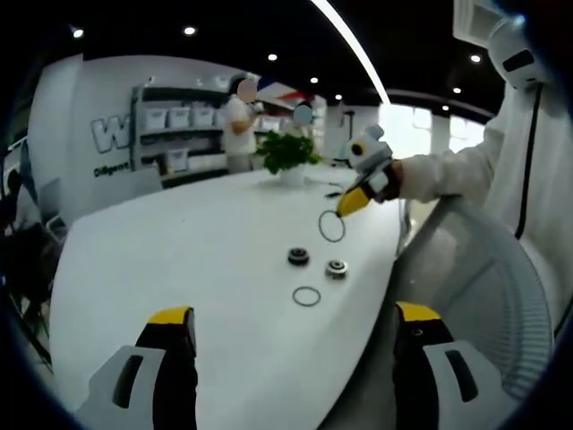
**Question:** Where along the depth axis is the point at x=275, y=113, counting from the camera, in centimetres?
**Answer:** 337.9 centimetres.

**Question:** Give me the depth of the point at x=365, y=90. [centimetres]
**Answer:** 381.5 centimetres.

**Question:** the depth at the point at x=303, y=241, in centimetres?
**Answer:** 45.7 centimetres.

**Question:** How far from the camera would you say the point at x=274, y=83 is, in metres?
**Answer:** 3.283 metres.

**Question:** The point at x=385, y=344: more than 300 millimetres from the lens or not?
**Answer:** No.

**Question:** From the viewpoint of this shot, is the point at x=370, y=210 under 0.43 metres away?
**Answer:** No.

